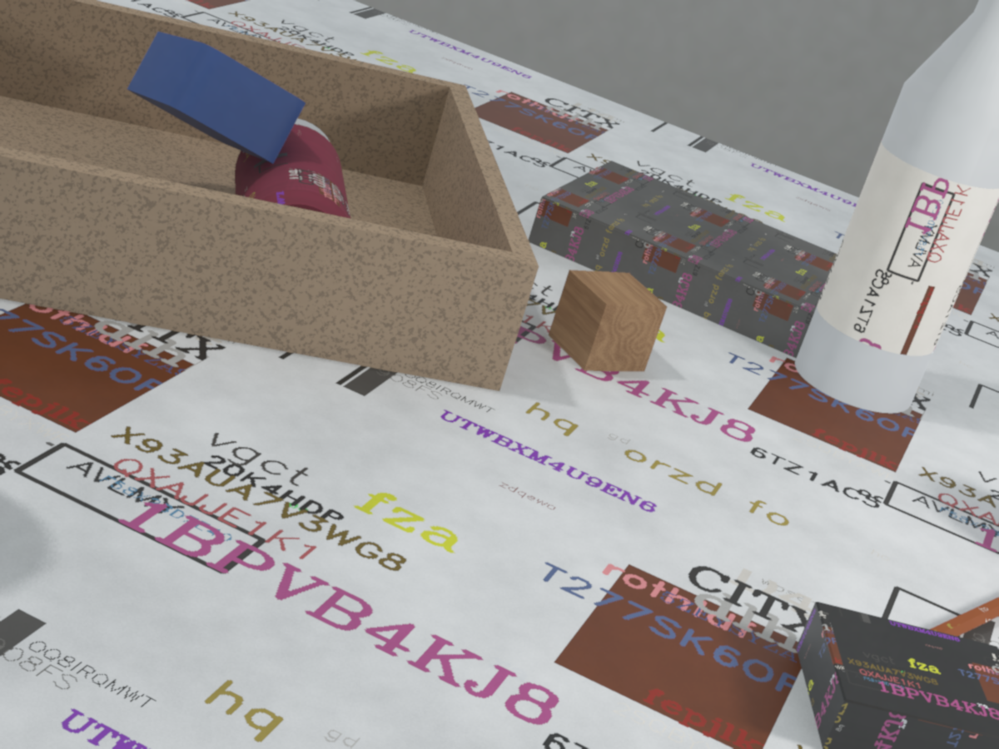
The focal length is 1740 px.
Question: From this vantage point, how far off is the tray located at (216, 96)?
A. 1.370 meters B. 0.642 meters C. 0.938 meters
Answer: C.

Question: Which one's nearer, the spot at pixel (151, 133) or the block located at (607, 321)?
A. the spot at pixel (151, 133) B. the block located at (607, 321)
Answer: B.

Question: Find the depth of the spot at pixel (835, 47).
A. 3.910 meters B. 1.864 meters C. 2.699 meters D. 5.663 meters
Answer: A.

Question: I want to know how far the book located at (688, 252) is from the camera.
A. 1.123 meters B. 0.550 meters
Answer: A.

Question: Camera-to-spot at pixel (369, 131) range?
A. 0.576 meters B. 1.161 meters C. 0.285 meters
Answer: B.

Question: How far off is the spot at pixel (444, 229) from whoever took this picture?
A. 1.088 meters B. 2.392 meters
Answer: A.

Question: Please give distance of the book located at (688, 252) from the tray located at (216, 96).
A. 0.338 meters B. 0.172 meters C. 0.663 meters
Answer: A.

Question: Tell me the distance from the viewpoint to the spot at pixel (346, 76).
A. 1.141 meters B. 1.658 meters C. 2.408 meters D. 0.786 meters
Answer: A.

